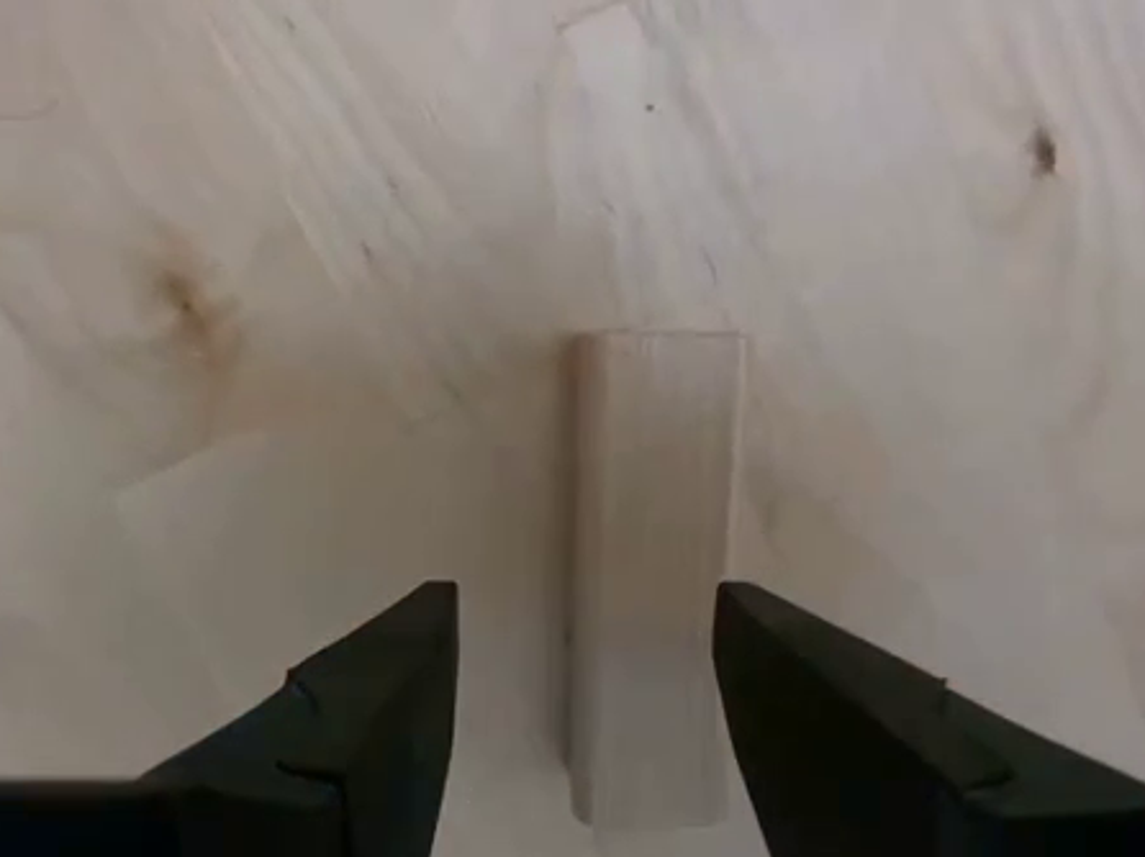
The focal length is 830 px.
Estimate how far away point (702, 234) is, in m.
0.124
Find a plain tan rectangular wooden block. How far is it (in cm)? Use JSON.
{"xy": [655, 381], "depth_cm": 12.6}
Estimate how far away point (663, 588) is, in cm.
13.2
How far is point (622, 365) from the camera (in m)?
0.125
